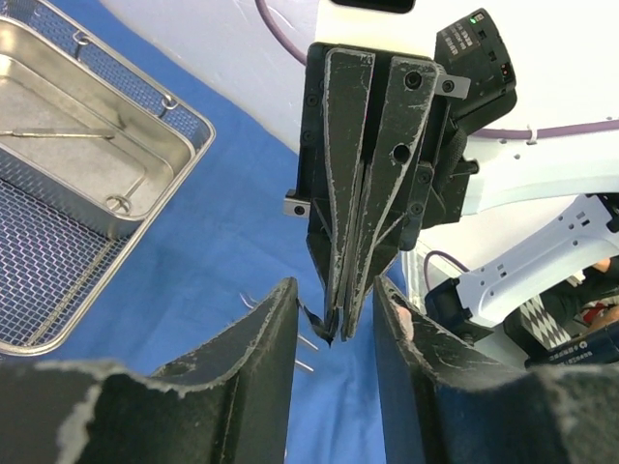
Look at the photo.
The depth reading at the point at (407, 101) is 18 centimetres.
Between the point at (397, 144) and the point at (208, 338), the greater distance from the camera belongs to the point at (208, 338).
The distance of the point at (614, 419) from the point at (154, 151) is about 55 centimetres.
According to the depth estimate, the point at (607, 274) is 144 centimetres from the camera.
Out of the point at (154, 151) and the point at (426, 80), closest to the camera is the point at (426, 80).
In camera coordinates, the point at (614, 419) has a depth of 3 centimetres.
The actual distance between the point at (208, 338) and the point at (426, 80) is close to 35 centimetres.
